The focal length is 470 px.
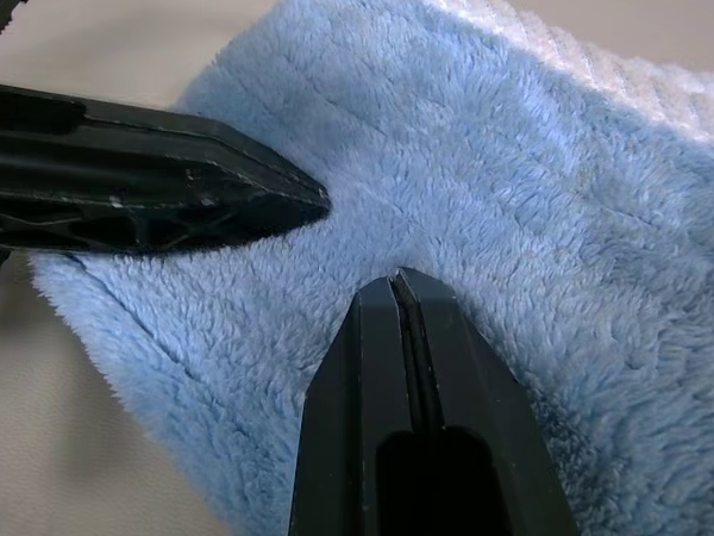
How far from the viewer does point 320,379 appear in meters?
0.069

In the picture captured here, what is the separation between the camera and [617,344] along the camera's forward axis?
3.10 inches

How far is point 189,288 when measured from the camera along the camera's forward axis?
9.8cm

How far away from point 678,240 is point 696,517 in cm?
4.7

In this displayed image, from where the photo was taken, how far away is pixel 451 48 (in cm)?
11.6

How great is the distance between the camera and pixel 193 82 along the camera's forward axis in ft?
0.437

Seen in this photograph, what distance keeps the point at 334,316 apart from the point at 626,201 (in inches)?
2.45

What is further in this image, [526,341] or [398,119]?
[398,119]

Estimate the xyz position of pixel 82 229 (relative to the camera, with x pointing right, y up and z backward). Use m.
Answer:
(-0.053, 0.007, -0.090)

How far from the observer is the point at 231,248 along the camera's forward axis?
0.338ft

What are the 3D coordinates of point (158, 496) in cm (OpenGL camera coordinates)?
(-3.7, -4.2, -8.6)

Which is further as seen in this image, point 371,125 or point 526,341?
point 371,125

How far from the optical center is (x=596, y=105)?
0.335ft

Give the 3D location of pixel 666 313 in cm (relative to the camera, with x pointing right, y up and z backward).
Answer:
(5.4, -0.8, -8.1)

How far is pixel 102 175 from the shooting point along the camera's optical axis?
8.7cm

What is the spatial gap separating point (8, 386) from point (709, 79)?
0.171 meters

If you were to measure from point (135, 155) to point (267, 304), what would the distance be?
3.8 centimetres

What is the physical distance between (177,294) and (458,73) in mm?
83

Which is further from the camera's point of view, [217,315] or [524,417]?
[217,315]

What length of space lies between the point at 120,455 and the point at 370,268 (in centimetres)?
6.3

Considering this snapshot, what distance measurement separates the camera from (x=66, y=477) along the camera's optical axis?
3.72 inches
